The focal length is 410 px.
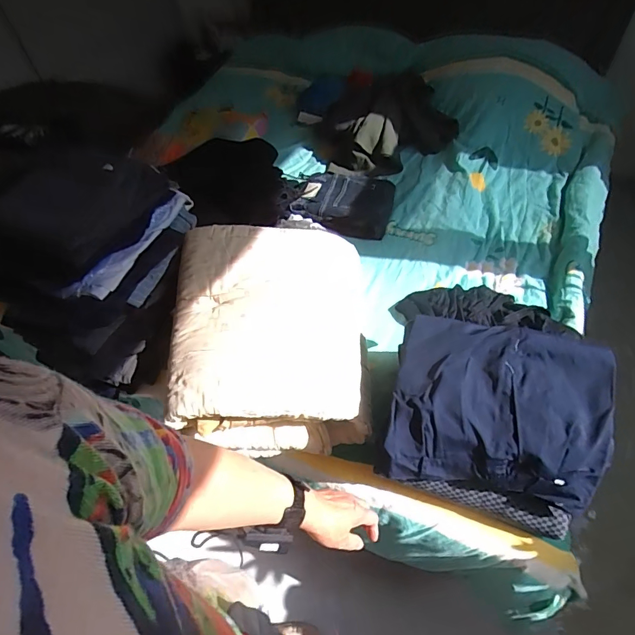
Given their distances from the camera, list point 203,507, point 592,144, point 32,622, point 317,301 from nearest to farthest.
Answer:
point 32,622
point 203,507
point 317,301
point 592,144

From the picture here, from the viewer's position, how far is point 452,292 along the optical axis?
1.14 metres

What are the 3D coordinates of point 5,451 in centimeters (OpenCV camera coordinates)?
(-11.9, 5.1, 15.8)

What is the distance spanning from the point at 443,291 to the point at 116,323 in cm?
83.2

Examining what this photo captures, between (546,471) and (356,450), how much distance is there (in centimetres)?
36.8

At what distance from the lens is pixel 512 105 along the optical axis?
155.9 centimetres

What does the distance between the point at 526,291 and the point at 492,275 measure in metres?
0.10

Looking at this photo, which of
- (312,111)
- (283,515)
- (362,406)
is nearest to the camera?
(283,515)

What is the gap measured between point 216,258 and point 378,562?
1.01m

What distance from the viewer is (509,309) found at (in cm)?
110.4

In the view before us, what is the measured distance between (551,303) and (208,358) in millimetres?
917

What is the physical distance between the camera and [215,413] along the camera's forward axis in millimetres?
771

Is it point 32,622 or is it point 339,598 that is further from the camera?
point 339,598

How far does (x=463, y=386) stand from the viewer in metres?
0.76

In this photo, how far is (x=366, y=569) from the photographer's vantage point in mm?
1239

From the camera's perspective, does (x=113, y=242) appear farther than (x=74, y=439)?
Yes

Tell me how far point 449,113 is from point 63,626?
5.946 ft

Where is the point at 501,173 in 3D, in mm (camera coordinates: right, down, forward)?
(665, -522, 1490)

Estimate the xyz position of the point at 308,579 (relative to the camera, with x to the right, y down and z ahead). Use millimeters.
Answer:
(-29, 799, 1256)

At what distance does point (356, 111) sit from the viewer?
1.57 m

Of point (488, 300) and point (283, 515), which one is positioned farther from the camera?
point (488, 300)

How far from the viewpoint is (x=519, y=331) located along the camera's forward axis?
2.614 feet

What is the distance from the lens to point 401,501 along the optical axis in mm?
858
